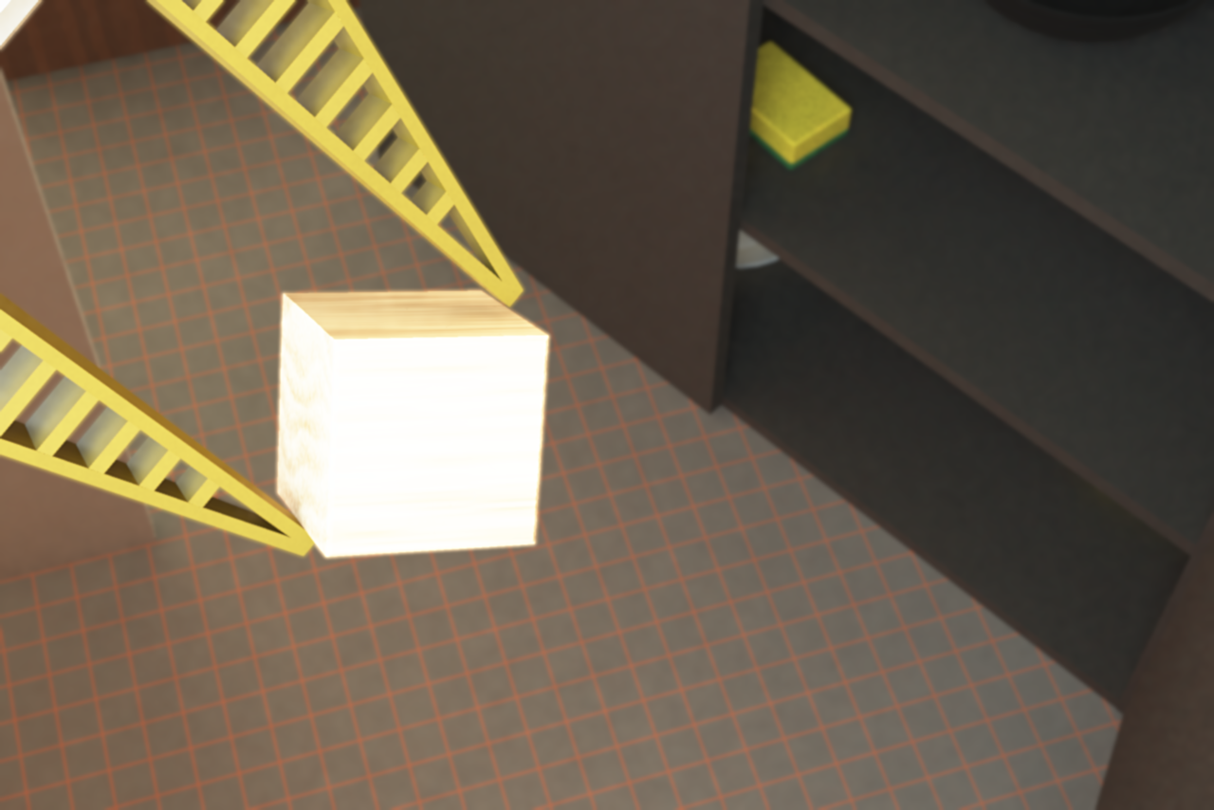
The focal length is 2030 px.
What's the range from the camera to the block at (410, 420)?
Looks like 0.322 m.
Say the depth of pixel (957, 48).
Roughly 1.210 m.
Work out how far pixel (99, 483) is from the block at (410, 420).
They're about 0.049 m apart.
